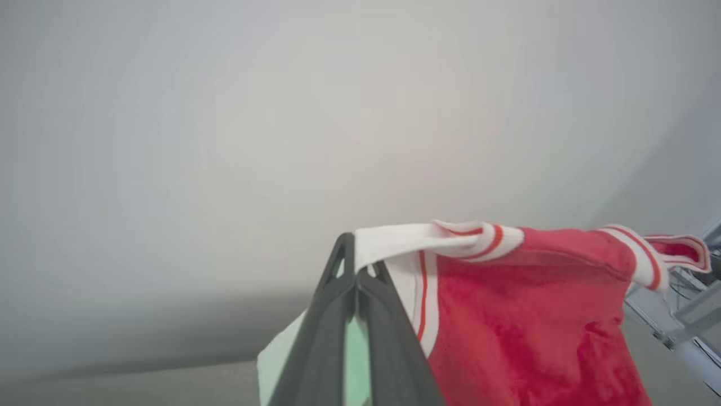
Seen from the camera, pixel (132, 388) lies at a depth of 24.0 centimetres.
